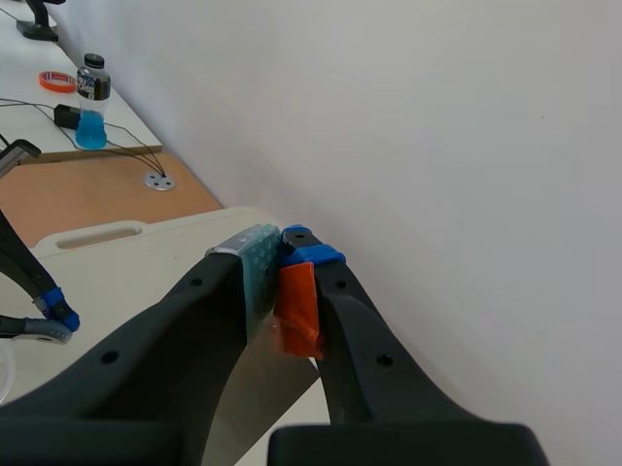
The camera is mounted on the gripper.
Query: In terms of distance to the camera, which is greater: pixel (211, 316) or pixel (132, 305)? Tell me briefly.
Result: Looks like pixel (132, 305).
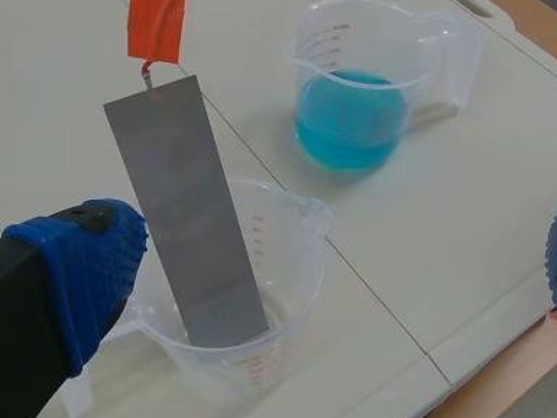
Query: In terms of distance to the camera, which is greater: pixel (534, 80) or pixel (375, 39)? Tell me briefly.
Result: Looks like pixel (534, 80).
